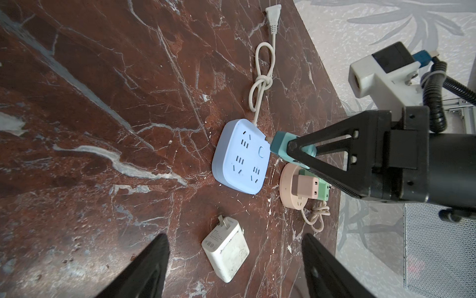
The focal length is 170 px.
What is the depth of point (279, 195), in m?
0.376
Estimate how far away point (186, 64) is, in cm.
22.2
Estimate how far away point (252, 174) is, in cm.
26.7
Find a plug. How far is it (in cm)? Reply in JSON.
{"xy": [273, 10], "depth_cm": 33.2}
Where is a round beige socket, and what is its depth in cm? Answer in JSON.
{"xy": [293, 202], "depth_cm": 36.4}
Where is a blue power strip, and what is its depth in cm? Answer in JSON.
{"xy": [240, 162], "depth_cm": 24.9}
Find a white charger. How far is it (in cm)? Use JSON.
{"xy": [225, 246], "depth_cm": 22.6}
